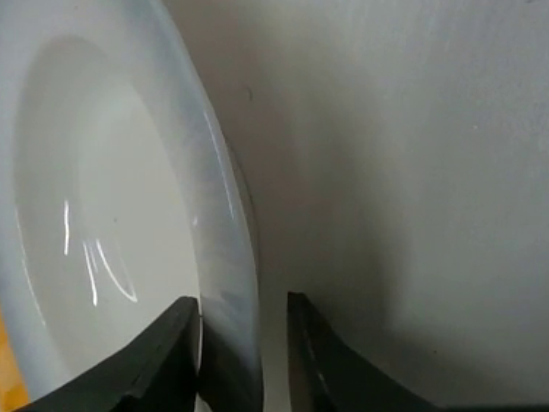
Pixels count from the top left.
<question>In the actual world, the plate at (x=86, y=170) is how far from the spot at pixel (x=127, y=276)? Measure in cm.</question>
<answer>Just about 4.2 centimetres.</answer>
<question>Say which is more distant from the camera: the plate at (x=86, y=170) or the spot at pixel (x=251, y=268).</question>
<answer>It's the plate at (x=86, y=170).</answer>
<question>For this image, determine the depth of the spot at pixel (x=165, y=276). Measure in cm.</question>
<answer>Roughly 18.9 centimetres.</answer>
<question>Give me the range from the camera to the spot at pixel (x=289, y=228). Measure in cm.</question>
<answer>Around 15.3 centimetres.</answer>
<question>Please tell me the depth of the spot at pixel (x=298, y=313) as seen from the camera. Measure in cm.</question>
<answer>The depth is 12.7 centimetres.</answer>
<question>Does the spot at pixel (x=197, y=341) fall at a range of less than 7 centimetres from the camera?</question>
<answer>no</answer>
